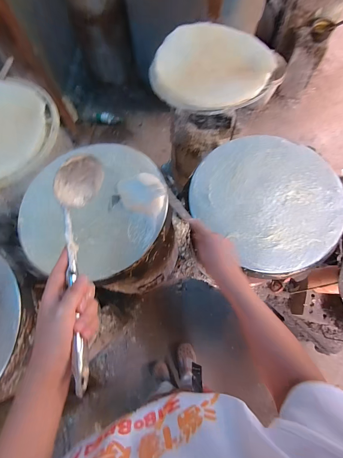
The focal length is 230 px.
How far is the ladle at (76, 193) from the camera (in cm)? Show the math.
Edge pixels: (79, 155), (77, 397)
True span ≈ 36.1 cm
Span in pixels = √((79 − 77)² + (397 − 155)²) = 242 px
Depth = focal length × true span ÷ span in pixels = 230 × 36.1 ÷ 242 = 34.3 cm
